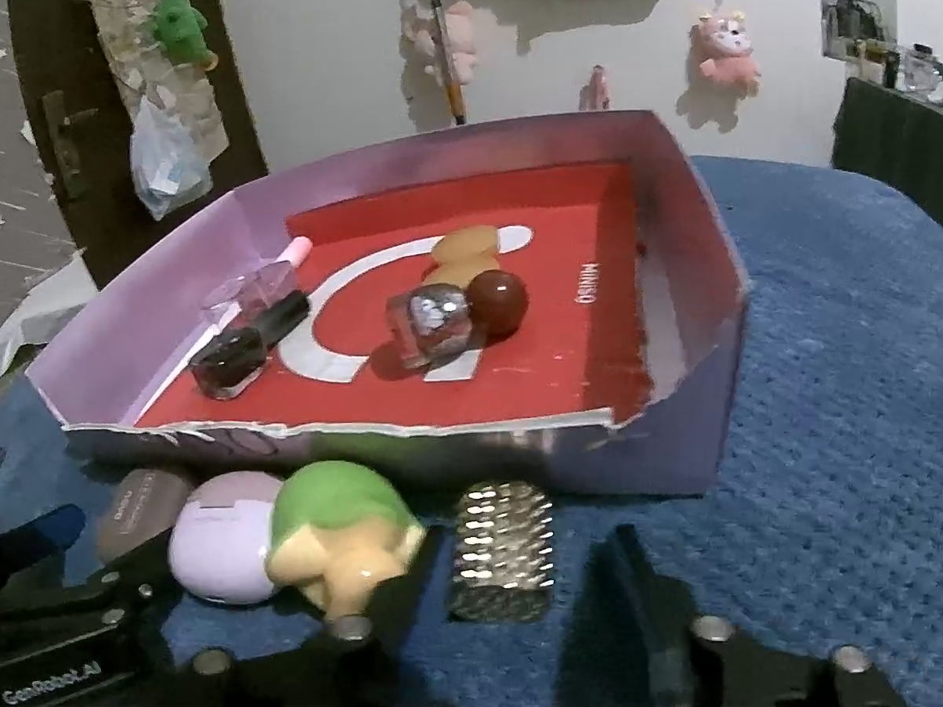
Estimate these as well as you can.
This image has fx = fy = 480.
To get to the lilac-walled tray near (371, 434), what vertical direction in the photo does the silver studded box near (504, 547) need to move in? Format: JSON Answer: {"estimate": "up"}
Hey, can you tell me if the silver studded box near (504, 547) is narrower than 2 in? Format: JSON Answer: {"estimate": true}
